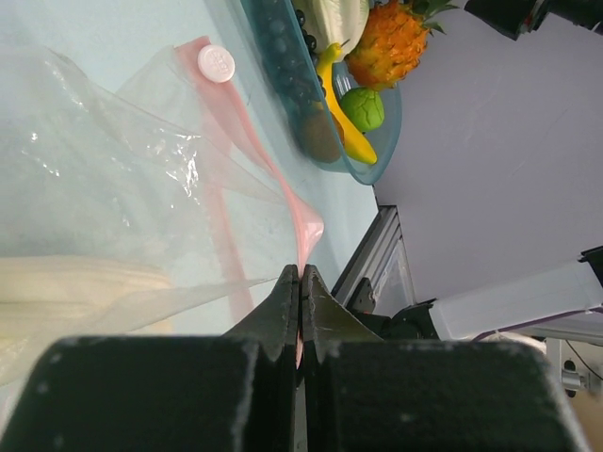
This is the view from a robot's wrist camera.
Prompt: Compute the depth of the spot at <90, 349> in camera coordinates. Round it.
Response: Approx. 3 cm.

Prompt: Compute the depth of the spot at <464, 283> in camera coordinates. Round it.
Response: Approx. 84 cm.

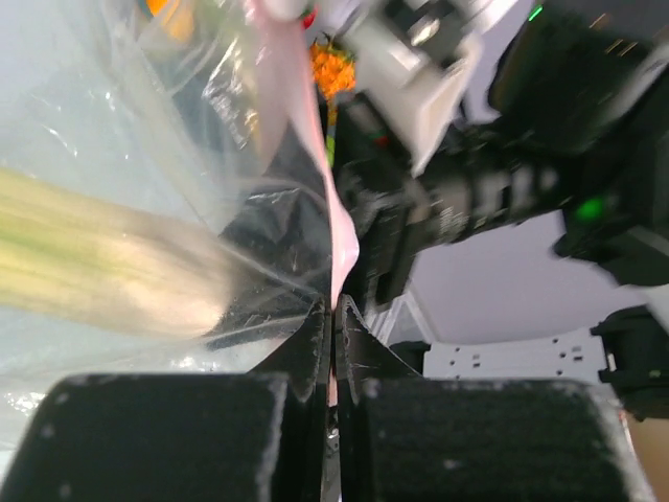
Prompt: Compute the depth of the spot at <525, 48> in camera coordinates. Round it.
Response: Approx. 16 cm.

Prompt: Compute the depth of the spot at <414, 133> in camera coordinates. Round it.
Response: Approx. 16 cm.

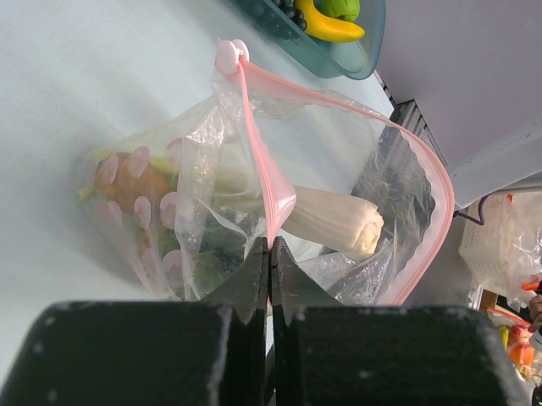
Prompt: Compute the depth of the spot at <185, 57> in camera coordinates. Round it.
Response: Approx. 42 cm.

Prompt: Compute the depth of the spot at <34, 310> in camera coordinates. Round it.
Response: Approx. 30 cm.

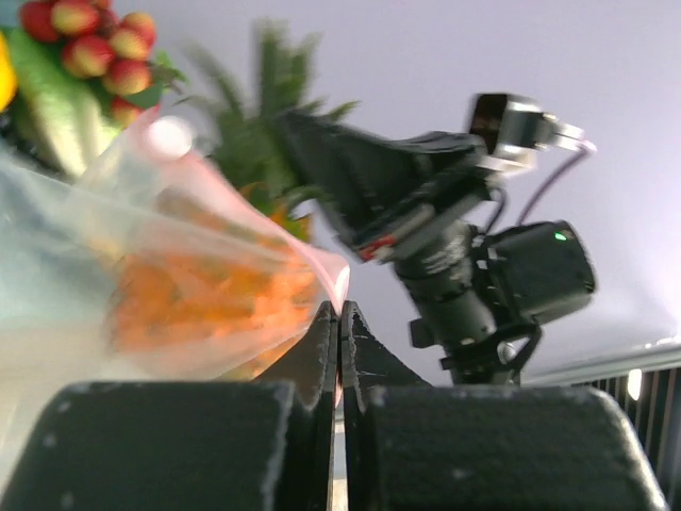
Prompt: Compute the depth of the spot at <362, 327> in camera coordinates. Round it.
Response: Approx. 12 cm.

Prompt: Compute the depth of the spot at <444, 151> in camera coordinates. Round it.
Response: Approx. 25 cm.

